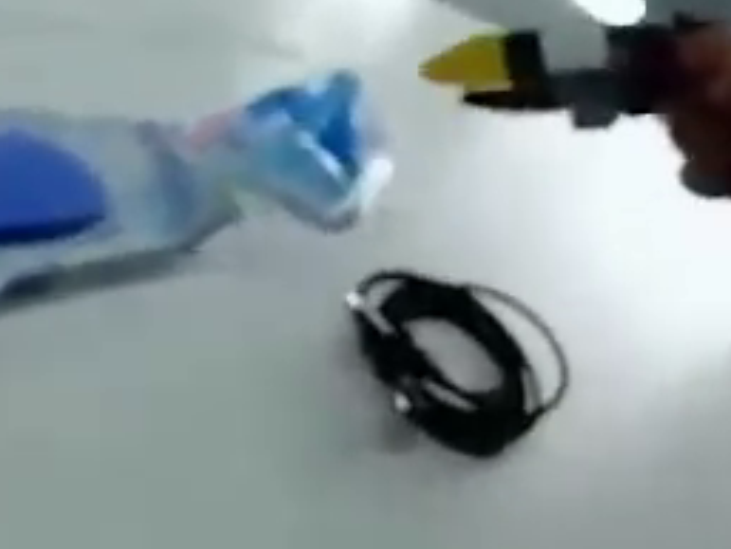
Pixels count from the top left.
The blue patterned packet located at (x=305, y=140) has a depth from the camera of 0.327m.
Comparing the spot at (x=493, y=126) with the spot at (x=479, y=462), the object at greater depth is the spot at (x=493, y=126).
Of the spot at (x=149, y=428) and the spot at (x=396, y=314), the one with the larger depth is the spot at (x=396, y=314).
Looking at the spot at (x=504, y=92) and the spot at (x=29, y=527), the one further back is the spot at (x=504, y=92).
